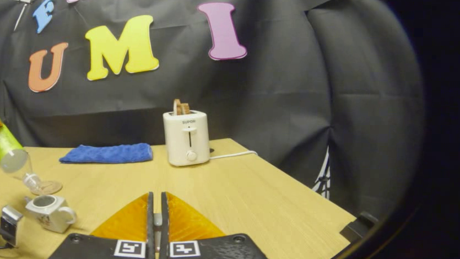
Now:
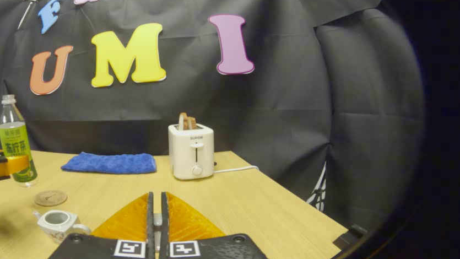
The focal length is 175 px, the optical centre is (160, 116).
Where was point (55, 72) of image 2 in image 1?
[52, 69]
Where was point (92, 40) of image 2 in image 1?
[86, 35]
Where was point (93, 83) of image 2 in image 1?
[89, 76]
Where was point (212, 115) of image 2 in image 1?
[207, 102]
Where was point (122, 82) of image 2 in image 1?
[116, 73]
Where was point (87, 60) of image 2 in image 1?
[82, 55]
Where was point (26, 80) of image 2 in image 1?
[24, 79]
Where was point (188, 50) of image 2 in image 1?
[180, 39]
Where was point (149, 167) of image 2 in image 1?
[145, 156]
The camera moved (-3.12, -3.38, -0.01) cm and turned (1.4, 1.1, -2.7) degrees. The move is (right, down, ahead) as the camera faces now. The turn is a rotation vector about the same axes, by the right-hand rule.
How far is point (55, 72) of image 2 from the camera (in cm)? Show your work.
In image 1: (52, 69)
Lens distortion: too large to triangulate
Estimated depth ≈ 79.9 cm
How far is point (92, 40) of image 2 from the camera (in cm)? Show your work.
In image 1: (86, 35)
Lens distortion: too large to triangulate
Estimated depth ≈ 76.8 cm
